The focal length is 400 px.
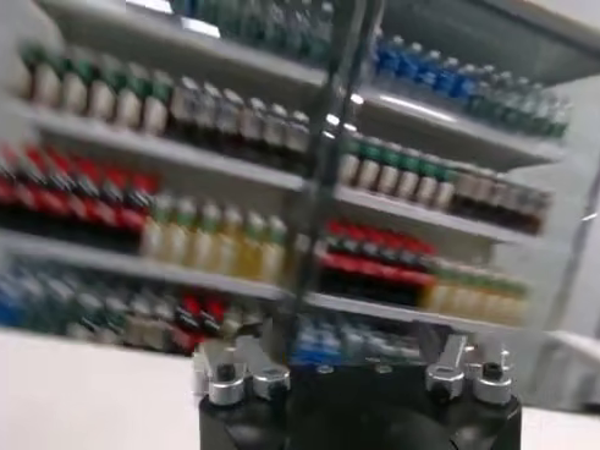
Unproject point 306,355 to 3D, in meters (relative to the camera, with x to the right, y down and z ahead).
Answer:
(0.022, 0.437, 1.349)

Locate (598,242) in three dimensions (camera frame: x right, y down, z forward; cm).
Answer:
(171.4, 10.1, 220.9)

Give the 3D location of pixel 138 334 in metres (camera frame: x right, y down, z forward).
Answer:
(-0.497, 0.337, 1.263)

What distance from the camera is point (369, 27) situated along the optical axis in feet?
3.783

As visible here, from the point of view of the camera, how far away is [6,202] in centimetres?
118.2

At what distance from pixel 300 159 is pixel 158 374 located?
950 millimetres

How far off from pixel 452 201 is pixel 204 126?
2.980ft

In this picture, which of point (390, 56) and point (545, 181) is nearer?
point (390, 56)

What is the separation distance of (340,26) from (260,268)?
802 mm

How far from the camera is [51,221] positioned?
121.5 cm

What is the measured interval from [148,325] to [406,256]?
883 mm

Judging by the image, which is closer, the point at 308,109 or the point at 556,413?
the point at 556,413

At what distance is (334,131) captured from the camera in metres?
1.190

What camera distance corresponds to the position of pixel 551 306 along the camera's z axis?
1436 millimetres

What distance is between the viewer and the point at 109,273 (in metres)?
1.470

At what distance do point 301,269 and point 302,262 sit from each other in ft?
0.075

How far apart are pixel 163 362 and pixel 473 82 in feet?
4.522

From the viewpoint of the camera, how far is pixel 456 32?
145.8 cm

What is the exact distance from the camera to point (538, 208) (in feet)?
4.922

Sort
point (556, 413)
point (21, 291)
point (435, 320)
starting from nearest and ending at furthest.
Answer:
1. point (556, 413)
2. point (21, 291)
3. point (435, 320)

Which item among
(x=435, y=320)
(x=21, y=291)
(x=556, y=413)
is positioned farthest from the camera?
(x=435, y=320)

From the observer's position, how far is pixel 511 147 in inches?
58.15
